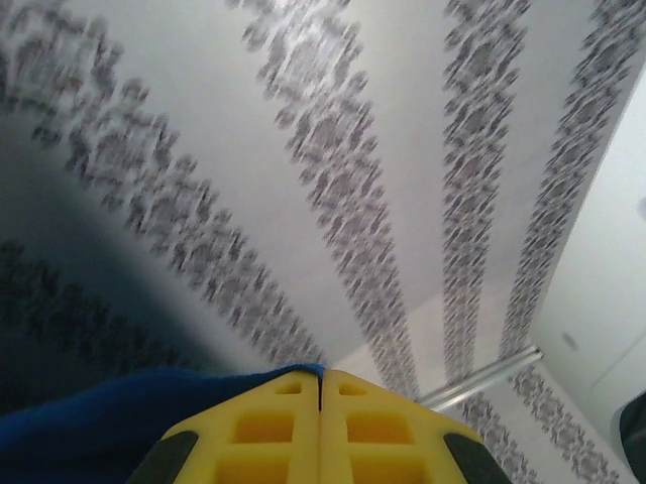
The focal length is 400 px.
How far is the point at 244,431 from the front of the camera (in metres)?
0.072

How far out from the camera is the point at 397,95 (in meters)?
0.302

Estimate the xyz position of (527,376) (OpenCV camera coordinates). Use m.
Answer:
(0.488, 0.304, 0.910)

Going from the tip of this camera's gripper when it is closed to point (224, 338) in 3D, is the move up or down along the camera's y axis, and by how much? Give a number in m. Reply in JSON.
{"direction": "down", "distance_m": 0.073}

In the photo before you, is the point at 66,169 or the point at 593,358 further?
the point at 593,358

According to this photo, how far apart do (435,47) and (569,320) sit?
9.756 feet

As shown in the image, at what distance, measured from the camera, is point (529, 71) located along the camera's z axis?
33.5 centimetres

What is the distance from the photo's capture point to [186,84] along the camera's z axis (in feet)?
0.779

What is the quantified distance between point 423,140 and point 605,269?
2378 millimetres

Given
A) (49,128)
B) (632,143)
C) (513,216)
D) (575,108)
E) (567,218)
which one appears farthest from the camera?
(632,143)

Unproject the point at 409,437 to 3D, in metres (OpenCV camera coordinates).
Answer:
(0.016, 0.032, 0.066)

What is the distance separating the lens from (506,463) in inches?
32.80

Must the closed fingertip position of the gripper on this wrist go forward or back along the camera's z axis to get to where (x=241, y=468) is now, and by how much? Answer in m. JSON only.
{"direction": "back", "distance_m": 0.034}

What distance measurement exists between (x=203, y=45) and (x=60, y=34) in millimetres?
71

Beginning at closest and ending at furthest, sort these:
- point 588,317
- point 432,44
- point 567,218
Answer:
point 432,44
point 567,218
point 588,317

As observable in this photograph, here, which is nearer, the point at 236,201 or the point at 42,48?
the point at 42,48

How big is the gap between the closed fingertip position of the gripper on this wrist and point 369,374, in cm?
65.8

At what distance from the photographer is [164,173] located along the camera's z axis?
0.905ft

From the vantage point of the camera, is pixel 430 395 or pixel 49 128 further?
pixel 430 395

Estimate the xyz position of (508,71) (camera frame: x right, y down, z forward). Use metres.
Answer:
(0.159, -0.144, 0.325)

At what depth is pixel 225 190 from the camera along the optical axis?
1.004ft

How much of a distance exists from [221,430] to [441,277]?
52.3 centimetres

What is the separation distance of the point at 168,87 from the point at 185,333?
0.269m

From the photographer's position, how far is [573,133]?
424 millimetres

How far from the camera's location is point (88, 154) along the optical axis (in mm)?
246

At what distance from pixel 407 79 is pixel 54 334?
0.366 metres

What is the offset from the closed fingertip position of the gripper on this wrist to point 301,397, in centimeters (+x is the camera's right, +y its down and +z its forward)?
(-0.4, -0.5, -1.8)
